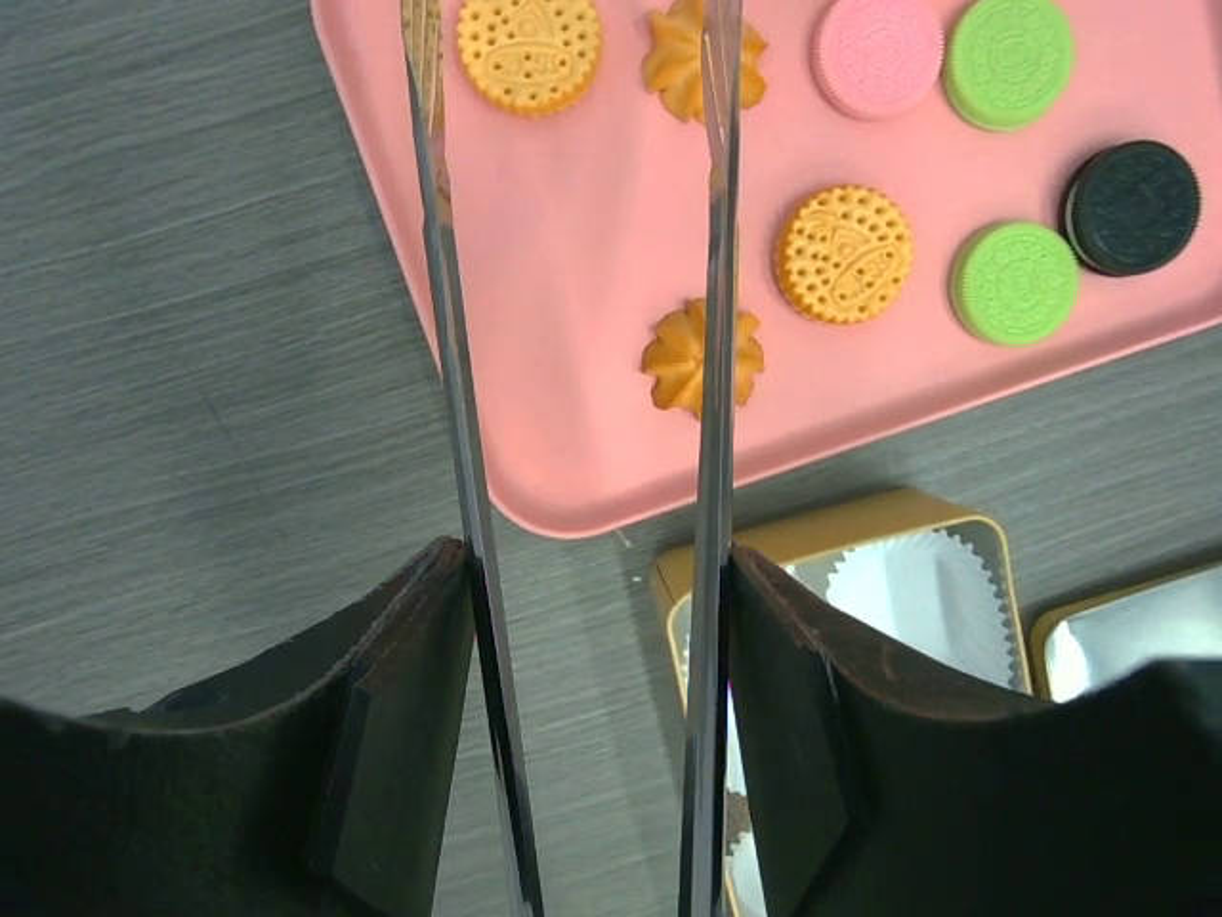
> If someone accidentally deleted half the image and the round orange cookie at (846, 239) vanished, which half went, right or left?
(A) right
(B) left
(A)
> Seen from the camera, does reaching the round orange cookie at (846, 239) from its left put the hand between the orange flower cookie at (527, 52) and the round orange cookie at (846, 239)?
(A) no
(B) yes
(B)
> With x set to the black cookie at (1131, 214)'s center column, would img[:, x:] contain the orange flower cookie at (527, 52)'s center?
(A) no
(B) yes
(A)
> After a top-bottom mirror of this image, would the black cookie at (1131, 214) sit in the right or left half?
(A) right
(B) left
(A)
